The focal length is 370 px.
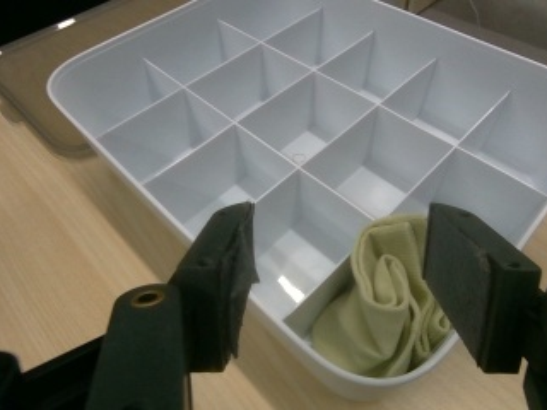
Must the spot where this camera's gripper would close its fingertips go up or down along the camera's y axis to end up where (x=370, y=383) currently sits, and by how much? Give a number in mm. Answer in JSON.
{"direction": "down", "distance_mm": 59}

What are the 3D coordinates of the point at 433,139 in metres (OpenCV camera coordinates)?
(0.106, -0.043, 0.237)

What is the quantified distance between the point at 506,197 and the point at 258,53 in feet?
0.722

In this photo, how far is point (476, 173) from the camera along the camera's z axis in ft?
0.742

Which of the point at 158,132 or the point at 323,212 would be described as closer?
the point at 323,212

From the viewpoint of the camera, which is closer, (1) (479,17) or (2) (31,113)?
(2) (31,113)

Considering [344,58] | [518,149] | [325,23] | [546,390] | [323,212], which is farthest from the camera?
[325,23]

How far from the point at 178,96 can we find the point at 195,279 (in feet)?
0.791

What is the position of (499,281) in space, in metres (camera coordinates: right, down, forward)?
(0.042, 0.014, 0.065)

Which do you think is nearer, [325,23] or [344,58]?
[344,58]

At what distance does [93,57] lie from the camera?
0.282 metres

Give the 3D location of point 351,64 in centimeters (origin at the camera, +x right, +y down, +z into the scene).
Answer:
(6.7, -12.1, 31.4)

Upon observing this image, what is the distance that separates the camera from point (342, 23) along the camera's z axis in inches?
12.79

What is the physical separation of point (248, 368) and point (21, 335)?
0.147 metres

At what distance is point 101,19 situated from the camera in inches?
18.64

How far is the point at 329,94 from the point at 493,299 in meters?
0.243

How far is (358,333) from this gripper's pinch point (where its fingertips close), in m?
0.085

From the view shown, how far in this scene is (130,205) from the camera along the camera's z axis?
0.298 metres

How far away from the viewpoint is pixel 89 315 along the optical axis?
0.248 m

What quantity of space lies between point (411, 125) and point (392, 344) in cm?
14.8

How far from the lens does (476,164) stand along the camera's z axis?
8.77 inches

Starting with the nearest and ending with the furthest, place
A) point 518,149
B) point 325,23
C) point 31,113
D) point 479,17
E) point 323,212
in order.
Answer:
1. point 323,212
2. point 518,149
3. point 325,23
4. point 31,113
5. point 479,17

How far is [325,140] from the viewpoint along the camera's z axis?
314 millimetres

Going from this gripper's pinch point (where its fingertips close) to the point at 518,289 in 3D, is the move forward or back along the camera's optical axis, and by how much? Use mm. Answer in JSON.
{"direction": "back", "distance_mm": 46}

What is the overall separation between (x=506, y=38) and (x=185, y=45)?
1.880 metres

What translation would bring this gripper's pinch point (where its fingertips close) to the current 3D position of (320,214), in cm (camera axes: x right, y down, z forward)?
(1.3, 0.0, 13.5)

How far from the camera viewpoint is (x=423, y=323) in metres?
0.166
